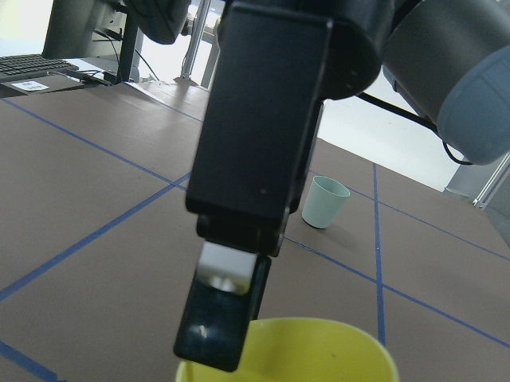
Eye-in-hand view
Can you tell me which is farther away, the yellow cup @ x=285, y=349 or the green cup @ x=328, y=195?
green cup
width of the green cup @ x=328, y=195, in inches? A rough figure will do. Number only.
3
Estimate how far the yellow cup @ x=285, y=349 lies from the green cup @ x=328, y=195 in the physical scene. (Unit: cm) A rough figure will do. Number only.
55
